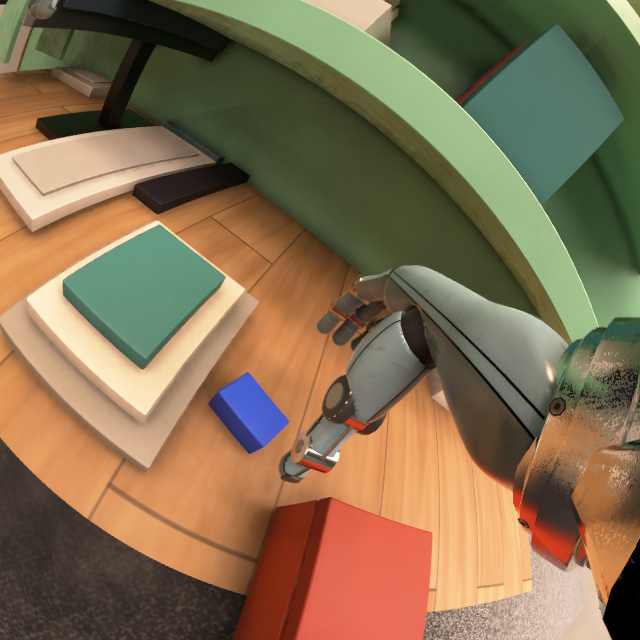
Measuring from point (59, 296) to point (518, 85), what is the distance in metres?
0.479

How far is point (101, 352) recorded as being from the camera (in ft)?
0.489

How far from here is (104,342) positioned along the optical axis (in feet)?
0.506

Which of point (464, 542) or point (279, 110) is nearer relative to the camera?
point (464, 542)

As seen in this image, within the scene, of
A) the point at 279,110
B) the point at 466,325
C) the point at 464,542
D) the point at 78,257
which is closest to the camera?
the point at 466,325

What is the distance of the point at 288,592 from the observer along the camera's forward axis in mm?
115

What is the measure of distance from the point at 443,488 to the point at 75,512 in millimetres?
459

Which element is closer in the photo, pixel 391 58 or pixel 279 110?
pixel 391 58

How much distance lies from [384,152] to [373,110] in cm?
23.8

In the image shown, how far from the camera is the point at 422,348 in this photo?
0.327ft

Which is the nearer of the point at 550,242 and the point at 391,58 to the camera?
the point at 391,58

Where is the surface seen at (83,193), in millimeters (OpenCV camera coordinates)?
(-282, -151, 224)

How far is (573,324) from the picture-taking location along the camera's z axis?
0.254 metres

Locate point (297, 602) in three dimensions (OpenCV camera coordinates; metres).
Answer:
(-0.013, 0.168, 0.105)

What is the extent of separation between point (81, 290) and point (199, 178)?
1.174 ft

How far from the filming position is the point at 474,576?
0.260m

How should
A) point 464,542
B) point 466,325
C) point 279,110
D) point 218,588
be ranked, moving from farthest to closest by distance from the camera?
point 279,110 > point 464,542 > point 218,588 > point 466,325

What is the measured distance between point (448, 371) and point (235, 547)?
0.212 meters

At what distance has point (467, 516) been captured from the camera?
1.128 ft

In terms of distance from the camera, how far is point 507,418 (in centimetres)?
4.9

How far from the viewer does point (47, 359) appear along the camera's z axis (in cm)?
13.1

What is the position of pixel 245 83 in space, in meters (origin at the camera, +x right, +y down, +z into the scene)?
(-0.160, -0.507, 0.433)

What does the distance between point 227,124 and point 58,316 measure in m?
0.562
